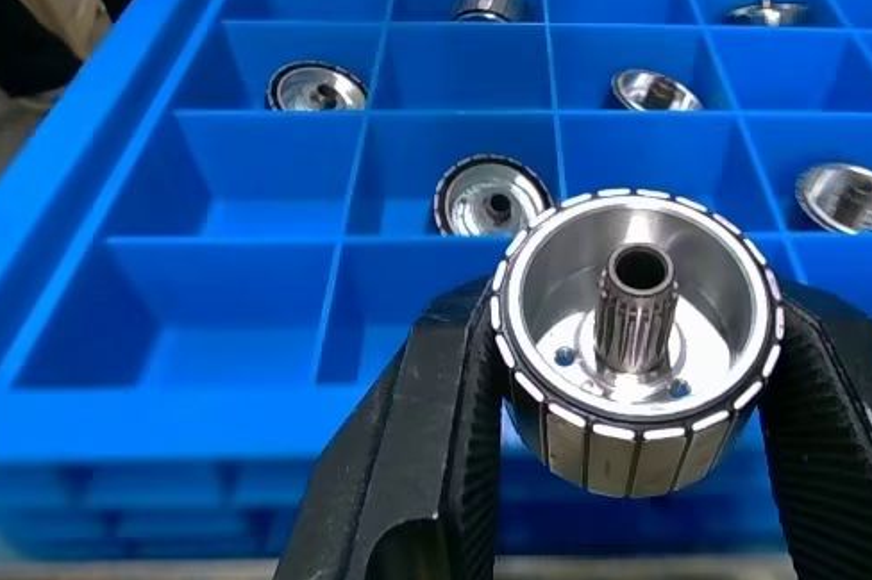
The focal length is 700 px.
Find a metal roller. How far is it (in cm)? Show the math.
Pixel: (635, 339)
Edge pixels: (557, 475), (694, 202)
Apparent size = sqrt((694 - 557)^2 + (475 - 202)^2) = 305 px
True size: about 3.8 cm
Depth = focal length * true size / apparent size = 700 * 3.8 / 305 = 8.7 cm
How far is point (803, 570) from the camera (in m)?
0.078
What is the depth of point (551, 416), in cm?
7.6
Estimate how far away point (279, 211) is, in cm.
21.3
